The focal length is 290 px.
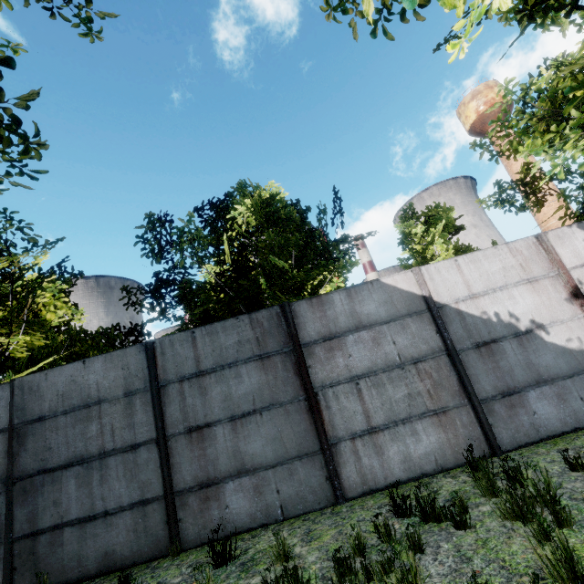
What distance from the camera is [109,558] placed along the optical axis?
4988 mm

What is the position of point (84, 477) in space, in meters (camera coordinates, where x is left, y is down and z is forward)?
(3.80, 3.40, 5.35)

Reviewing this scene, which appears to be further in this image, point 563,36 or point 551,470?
point 563,36

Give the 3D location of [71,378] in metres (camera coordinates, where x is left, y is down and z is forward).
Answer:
(4.42, 1.73, 5.86)

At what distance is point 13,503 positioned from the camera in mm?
5285

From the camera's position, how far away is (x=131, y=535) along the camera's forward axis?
5070mm

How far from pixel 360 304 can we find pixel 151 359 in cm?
440

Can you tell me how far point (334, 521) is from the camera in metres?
4.50

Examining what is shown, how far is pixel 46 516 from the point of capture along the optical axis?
521 centimetres

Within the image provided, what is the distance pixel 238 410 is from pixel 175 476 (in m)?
1.57

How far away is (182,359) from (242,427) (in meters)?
1.78

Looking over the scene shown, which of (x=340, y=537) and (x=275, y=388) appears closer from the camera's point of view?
(x=340, y=537)

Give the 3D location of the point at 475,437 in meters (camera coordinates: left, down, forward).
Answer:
(-3.32, 2.63, 5.28)

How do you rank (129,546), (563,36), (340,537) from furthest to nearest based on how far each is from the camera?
(563,36) → (129,546) → (340,537)

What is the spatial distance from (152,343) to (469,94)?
2686 inches

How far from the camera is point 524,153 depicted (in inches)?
195

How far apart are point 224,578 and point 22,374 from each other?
8.43 m

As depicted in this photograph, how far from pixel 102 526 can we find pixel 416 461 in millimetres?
5655

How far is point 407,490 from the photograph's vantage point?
484cm

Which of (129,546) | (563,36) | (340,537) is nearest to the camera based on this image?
(340,537)

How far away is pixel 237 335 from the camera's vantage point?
595 centimetres

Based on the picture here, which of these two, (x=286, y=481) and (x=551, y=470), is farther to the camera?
(x=286, y=481)

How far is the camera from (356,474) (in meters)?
5.19
